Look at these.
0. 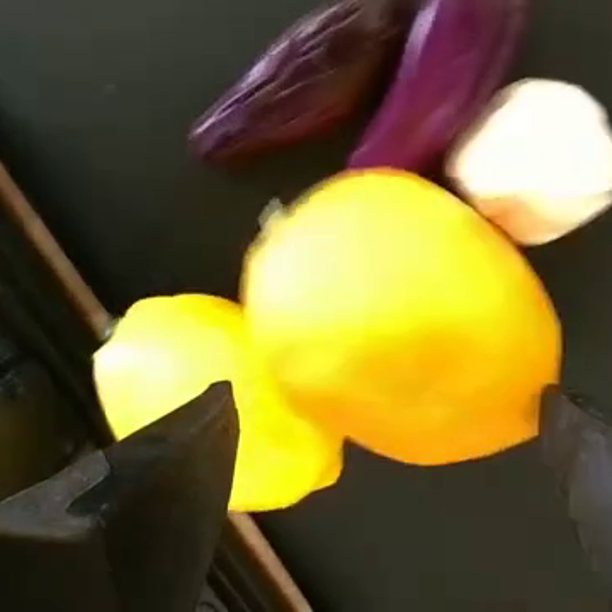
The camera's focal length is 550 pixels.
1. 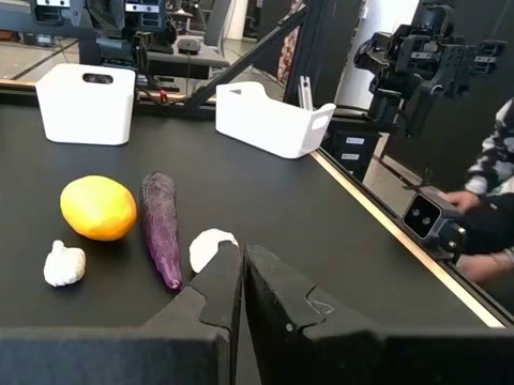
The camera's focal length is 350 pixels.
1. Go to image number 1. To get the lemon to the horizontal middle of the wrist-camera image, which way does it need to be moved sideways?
Right.
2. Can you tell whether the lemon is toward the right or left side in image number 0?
Right.
